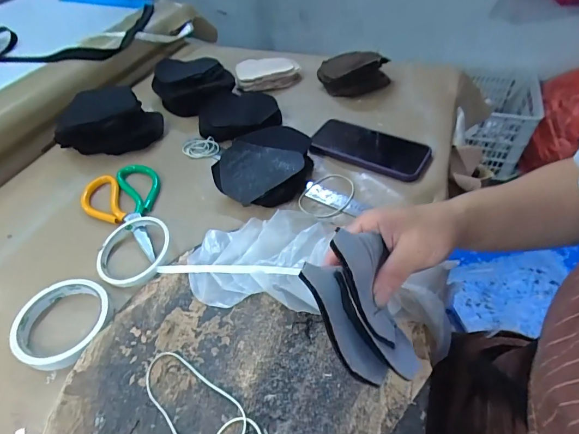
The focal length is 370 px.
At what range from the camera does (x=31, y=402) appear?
321 millimetres

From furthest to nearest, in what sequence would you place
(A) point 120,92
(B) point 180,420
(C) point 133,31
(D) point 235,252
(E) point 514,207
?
1. (C) point 133,31
2. (A) point 120,92
3. (D) point 235,252
4. (E) point 514,207
5. (B) point 180,420

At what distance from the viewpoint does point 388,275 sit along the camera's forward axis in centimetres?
28.6

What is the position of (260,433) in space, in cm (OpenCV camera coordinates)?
(-2.2, 16.9, 28.7)

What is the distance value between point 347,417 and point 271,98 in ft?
1.46

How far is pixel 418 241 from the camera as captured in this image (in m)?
0.29

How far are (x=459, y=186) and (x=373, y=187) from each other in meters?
0.12

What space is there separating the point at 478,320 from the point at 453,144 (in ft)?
2.27

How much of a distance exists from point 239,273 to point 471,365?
257 millimetres

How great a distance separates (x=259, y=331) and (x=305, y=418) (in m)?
0.09

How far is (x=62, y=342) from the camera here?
35.5 cm

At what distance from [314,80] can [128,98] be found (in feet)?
1.04

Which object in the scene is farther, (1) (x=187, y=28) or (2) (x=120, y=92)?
(1) (x=187, y=28)

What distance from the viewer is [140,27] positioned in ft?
1.93

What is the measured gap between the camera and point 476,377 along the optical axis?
1.206ft

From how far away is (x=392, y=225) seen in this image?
30.0 centimetres

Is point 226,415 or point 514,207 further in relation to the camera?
point 514,207

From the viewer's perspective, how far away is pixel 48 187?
48.4 cm

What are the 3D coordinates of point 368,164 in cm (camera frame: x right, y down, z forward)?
(10.8, -7.2, 50.4)

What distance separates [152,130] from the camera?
0.56 m

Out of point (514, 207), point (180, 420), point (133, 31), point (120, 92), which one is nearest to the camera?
point (180, 420)

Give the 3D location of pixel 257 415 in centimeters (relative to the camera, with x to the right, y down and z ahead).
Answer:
(-2.6, 16.0, 29.5)
